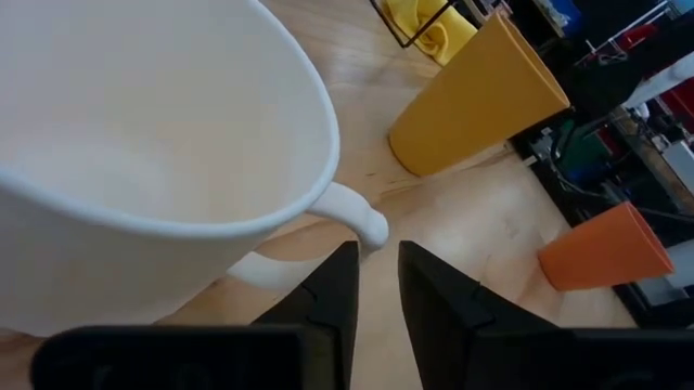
Distance from the end of the fingers to the orange-red cup at (607, 248), please.
Answer:
About 356 mm.
